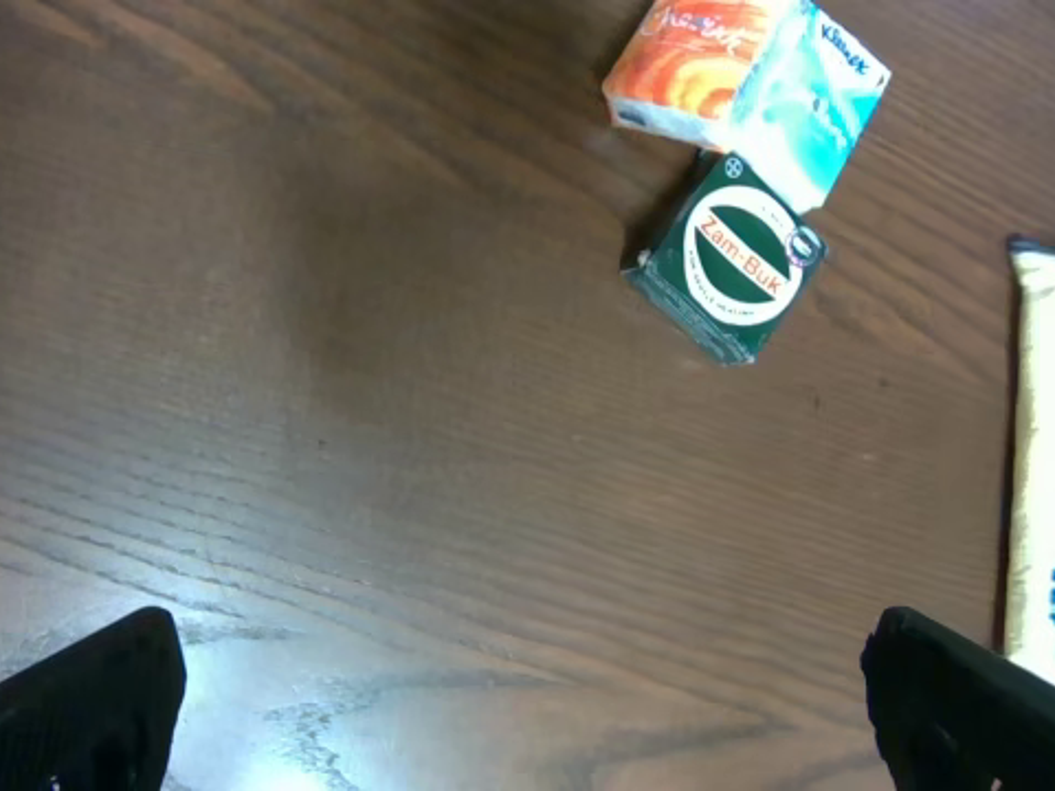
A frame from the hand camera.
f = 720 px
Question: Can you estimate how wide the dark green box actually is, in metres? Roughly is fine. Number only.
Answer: 0.06

